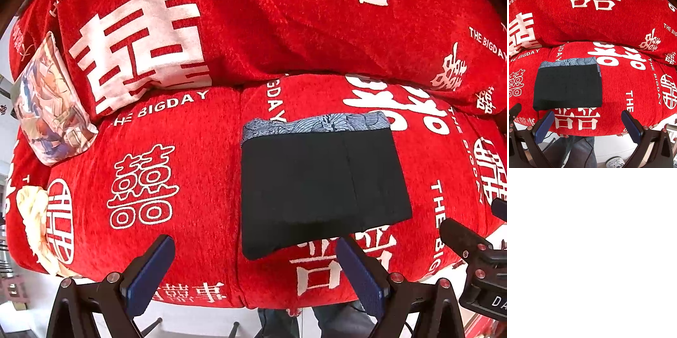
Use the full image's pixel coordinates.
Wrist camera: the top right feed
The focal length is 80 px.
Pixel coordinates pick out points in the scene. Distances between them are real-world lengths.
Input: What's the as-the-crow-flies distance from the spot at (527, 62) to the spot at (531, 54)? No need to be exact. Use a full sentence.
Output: The actual distance between the spot at (527, 62) and the spot at (531, 54) is close to 68 mm.
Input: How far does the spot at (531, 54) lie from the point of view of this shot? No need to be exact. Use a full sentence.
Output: The estimated depth of the spot at (531, 54) from the camera is 385 mm.
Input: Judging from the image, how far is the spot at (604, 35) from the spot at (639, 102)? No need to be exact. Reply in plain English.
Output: Straight-line distance, the spot at (604, 35) to the spot at (639, 102): 398 mm.
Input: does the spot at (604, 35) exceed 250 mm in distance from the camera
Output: yes
